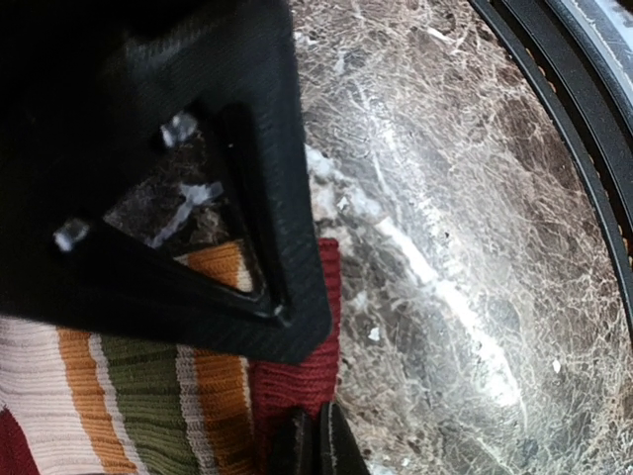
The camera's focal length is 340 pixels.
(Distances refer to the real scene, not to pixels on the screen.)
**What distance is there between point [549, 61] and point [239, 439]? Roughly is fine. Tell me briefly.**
That's roughly 19 cm.

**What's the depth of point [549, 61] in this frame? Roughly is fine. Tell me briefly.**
The depth is 11 cm.

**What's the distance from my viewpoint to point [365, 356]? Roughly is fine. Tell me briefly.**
Somewhere near 10 cm.

